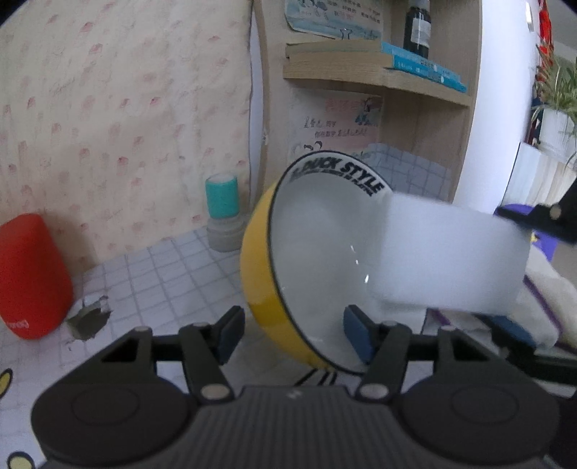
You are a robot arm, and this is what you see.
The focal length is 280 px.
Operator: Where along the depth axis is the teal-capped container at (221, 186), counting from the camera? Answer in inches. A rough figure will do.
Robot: 8 in
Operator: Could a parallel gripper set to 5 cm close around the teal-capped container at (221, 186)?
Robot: yep
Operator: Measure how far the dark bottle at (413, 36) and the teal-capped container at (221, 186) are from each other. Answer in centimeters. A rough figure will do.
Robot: 21 cm
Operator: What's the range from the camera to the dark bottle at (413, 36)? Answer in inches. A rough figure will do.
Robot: 6 in
